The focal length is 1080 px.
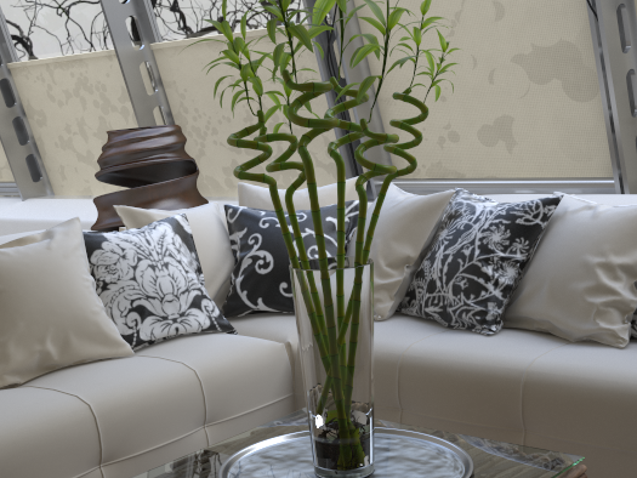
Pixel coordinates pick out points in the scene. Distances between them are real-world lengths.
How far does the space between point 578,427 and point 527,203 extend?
2.99ft

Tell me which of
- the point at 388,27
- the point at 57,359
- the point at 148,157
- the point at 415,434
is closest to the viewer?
the point at 388,27

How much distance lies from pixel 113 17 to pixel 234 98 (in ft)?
13.5

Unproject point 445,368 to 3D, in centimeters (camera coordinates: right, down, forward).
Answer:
(41, 42, 355)

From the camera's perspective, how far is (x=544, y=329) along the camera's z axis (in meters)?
3.74

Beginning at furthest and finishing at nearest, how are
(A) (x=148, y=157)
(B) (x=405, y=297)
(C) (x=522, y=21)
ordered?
1. (A) (x=148, y=157)
2. (C) (x=522, y=21)
3. (B) (x=405, y=297)

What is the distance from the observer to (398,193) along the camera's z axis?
4.45 meters

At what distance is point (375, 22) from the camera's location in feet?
7.79

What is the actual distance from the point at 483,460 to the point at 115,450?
3.93 feet

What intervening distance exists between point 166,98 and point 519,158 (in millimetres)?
2473

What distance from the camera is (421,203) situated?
13.5ft

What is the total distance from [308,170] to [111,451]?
4.30ft

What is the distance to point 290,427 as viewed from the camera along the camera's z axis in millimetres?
3017

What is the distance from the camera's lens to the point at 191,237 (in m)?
4.25

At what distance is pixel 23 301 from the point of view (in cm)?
352

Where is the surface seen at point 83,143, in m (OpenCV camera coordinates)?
(-1.68, -0.68, 7.57)

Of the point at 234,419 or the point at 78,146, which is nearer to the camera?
the point at 234,419

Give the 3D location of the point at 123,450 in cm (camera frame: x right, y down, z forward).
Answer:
(-61, 66, 330)

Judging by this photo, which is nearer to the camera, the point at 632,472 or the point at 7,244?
the point at 632,472

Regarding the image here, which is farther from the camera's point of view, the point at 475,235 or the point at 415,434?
the point at 475,235

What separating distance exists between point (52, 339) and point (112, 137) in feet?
8.11

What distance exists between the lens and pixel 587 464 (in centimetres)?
326

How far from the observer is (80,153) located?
763 cm
